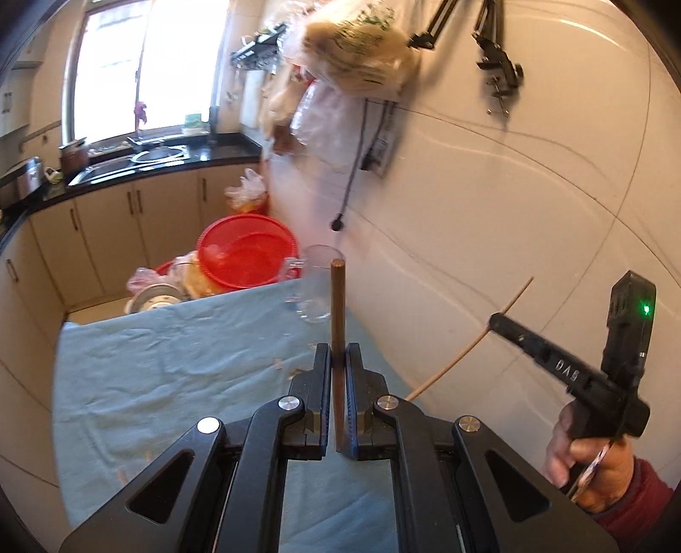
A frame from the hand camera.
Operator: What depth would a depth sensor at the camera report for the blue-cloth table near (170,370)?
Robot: It's 15.1 inches away.
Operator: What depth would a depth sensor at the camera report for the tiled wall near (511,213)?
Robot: It's 13.5 inches away.
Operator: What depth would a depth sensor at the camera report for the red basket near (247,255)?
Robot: It's 36.4 inches away.
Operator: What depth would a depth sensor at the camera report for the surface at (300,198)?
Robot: It's 37.2 inches away.
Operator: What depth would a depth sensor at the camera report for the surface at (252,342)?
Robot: It's 19.0 inches away.
